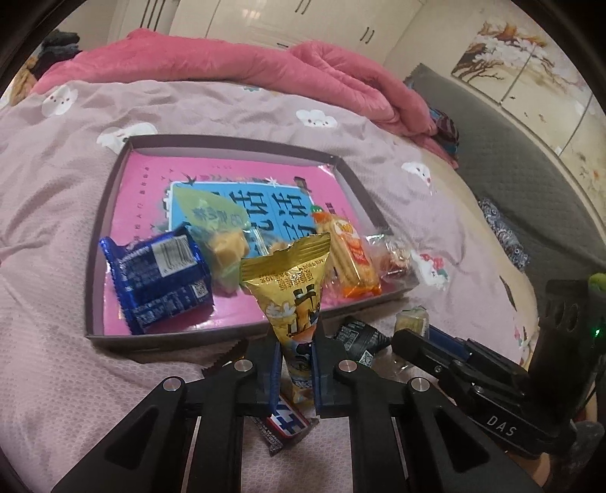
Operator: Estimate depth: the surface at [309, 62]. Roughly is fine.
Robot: 68 centimeters
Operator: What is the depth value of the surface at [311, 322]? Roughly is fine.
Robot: 9 centimeters
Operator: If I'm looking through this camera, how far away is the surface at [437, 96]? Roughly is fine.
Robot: 124 centimeters
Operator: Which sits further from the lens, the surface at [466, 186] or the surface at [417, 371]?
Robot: The surface at [466, 186]
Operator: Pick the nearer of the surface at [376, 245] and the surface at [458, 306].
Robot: The surface at [376, 245]
